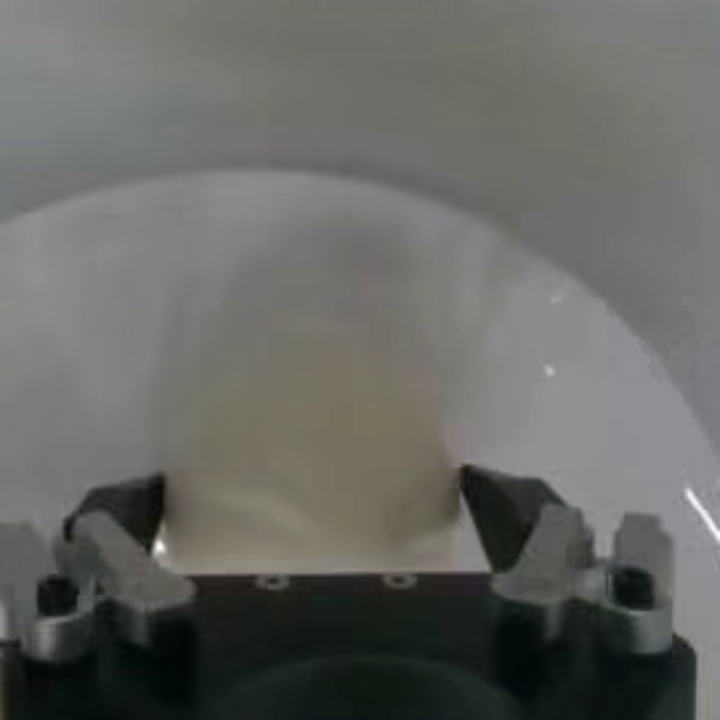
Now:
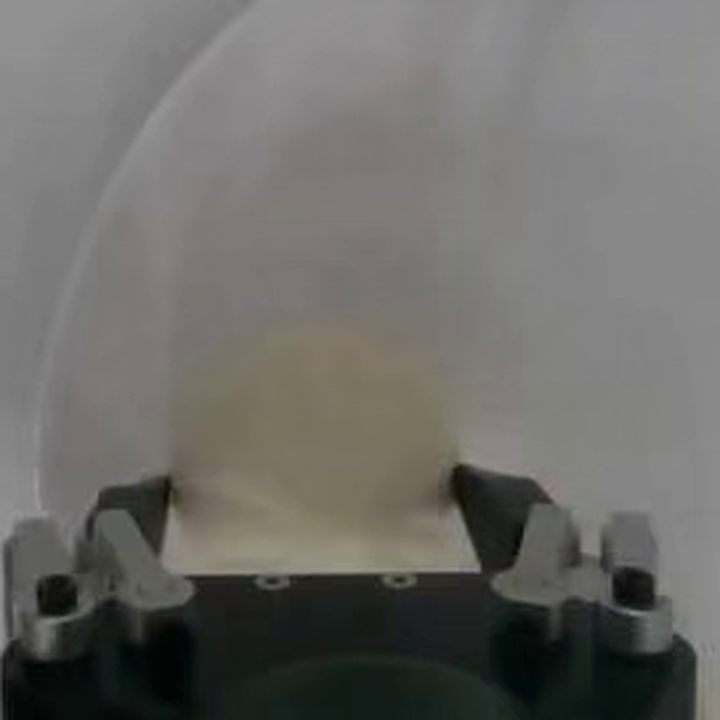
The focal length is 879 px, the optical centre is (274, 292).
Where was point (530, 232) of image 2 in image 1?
[195, 529]
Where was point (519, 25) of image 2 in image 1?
[171, 317]
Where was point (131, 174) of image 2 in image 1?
out of view
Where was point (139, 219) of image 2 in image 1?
out of view
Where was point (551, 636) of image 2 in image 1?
on the gripper
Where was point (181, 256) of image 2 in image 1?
out of view
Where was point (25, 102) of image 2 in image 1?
out of view
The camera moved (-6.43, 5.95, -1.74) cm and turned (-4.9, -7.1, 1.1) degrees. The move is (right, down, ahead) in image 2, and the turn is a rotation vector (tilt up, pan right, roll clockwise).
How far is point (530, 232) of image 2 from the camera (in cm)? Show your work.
In image 1: (195, 529)
Lens distortion: small
Corrected for the turn = (195, 529) rotated by (4.9, 7.1, -1.1) degrees = (308, 450)
Disparity in x = 308 - 530 = -222 px
Pixels from centre = 308 - 274 = 34 px
Depth = (focal length × move right - pixels from centre × move ahead) / disparity = (879 × (-6.43) - 34 × (-1.74)) / (-222) = (-5651.97 - (-59.16)) / (-222) = -5592.81 / (-222) = 25.2 cm
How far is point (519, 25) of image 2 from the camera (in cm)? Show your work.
In image 1: (171, 317)
Lens distortion: small
Corrected for the turn = (171, 317) rotated by (4.9, 7.1, -1.1) degrees = (280, 243)
Disparity in x = 280 - 519 = -239 px
Pixels from centre = 280 - 274 = 6 px
Depth = (focal length × move right - pixels from centre × move ahead) / disparity = (879 × (-6.43) - 6 × (-1.74)) / (-239) = (-5651.97 - (-10.44)) / (-239) = -5641.53 / (-239) = 23.6 cm
